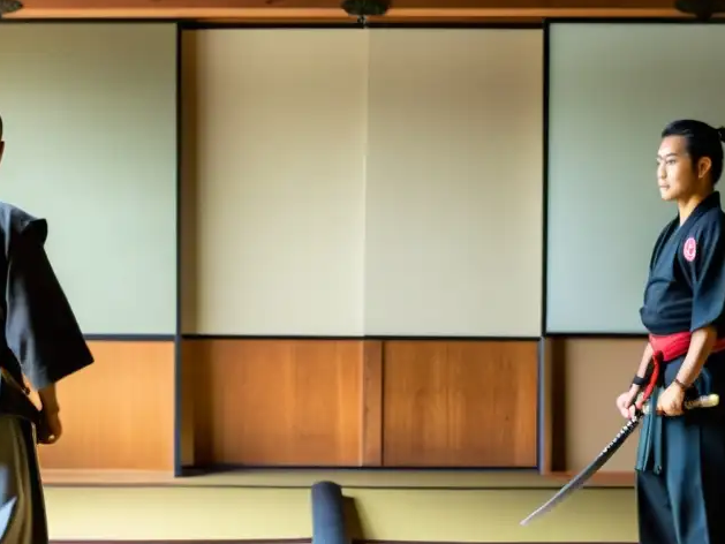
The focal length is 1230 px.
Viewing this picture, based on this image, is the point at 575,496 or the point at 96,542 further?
the point at 575,496

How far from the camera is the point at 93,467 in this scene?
5.40 meters

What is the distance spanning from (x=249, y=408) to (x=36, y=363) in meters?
2.90

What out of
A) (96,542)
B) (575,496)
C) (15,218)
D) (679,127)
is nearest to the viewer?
(15,218)

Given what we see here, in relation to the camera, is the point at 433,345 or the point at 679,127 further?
the point at 433,345

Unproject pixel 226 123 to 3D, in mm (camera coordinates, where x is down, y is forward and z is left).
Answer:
(-654, 5424, 601)

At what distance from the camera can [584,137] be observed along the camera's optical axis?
538cm

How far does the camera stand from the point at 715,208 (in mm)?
3251

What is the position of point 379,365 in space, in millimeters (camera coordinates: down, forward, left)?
(421, 5490, -77)

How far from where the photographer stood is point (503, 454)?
18.2 feet

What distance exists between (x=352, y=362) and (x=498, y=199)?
3.19 feet

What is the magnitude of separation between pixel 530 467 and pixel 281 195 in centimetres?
166

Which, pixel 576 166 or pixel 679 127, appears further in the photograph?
pixel 576 166

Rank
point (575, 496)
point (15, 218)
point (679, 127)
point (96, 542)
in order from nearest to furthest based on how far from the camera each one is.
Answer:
1. point (15, 218)
2. point (679, 127)
3. point (96, 542)
4. point (575, 496)

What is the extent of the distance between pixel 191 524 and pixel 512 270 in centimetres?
192

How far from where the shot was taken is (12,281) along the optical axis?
105 inches

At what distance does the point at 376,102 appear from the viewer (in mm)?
5411

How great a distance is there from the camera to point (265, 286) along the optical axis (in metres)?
5.47

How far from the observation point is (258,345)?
18.0ft

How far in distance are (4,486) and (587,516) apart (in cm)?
258

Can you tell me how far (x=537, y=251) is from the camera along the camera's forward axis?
18.0 ft

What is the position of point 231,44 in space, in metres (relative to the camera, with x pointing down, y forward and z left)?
(-1.00, 5.42, 0.58)

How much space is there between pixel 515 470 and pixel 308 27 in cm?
218
